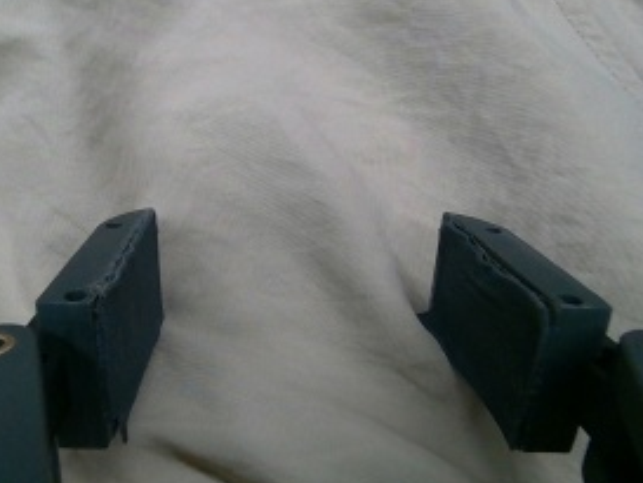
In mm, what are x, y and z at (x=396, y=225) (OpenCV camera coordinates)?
(16, -4, 113)

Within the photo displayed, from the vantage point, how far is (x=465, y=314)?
0.297 feet

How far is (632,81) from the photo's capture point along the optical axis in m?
0.155

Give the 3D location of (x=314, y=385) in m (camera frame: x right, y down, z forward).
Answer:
(-0.002, 0.027, 0.097)

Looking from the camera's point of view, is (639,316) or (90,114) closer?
(639,316)

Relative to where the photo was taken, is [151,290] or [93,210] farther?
[93,210]

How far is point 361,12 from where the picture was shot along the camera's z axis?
0.503 feet

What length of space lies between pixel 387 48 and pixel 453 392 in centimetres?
9.7

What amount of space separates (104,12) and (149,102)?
4.4 centimetres

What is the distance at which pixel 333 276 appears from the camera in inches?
4.13

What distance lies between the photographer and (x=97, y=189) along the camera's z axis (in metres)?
0.116

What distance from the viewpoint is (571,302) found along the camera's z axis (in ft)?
0.240

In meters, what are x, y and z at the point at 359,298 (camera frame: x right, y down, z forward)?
(0.007, 0.011, 0.103)

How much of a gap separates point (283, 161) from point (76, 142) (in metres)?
0.055

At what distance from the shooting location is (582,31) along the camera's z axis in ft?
0.537

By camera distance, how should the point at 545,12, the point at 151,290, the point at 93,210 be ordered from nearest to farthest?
1. the point at 151,290
2. the point at 93,210
3. the point at 545,12

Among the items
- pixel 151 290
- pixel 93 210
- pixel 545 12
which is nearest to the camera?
pixel 151 290

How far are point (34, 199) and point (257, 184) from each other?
55 mm

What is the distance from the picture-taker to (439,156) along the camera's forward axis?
0.409 ft

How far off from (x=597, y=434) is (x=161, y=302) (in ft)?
0.241

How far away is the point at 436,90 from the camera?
0.465 feet

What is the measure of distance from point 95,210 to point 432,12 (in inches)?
4.28

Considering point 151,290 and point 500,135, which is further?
point 500,135
